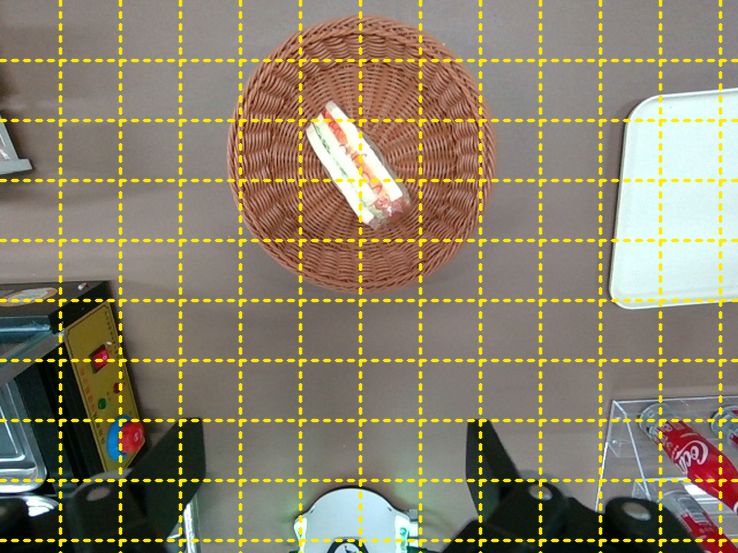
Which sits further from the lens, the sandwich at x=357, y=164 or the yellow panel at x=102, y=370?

The yellow panel

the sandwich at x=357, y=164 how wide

5.2cm

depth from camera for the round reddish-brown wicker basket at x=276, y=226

53.4cm

